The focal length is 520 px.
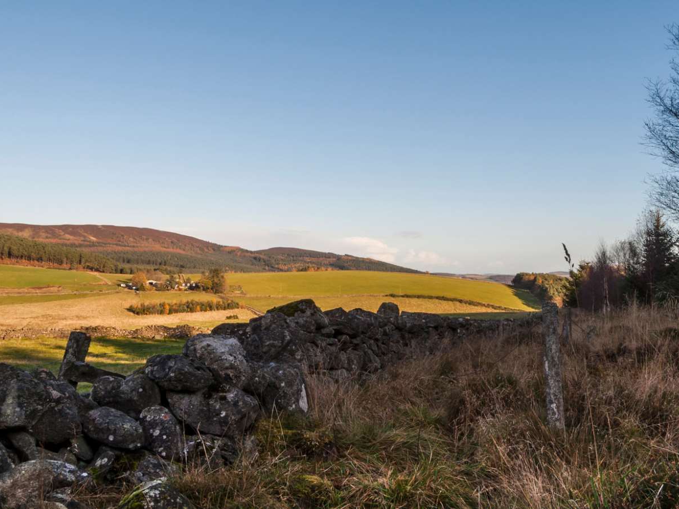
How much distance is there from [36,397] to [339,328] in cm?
563

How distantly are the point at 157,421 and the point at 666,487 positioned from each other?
3511 mm

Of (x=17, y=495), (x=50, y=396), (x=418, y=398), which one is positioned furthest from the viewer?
(x=418, y=398)

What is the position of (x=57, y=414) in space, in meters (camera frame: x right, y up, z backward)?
(-1.80, -1.03, -3.58)

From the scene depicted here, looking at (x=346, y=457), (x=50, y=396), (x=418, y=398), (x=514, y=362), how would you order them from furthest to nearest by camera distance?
(x=514, y=362) → (x=418, y=398) → (x=346, y=457) → (x=50, y=396)

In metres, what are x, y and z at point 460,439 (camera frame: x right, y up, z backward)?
(1.19, -1.80, -4.96)

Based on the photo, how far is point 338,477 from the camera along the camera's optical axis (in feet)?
12.6

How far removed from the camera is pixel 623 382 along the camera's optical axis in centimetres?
545

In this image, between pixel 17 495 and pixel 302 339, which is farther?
pixel 302 339

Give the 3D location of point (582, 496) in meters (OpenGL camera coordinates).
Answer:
(1.45, -1.45, -2.95)

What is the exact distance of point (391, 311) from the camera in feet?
37.3

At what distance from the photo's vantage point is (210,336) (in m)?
5.25

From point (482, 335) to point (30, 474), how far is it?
33.2 ft

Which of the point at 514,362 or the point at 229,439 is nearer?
the point at 229,439

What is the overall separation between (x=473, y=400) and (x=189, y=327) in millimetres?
32065

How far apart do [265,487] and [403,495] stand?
94cm

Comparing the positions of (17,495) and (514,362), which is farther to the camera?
(514,362)

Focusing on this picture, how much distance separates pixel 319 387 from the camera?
6014 millimetres

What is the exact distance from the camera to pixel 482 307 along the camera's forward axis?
1727 inches

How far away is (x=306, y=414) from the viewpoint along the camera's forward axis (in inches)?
203

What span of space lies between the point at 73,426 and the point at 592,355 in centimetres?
702

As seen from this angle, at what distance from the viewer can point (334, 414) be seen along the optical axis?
517 centimetres

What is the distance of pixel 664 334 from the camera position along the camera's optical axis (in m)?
8.34
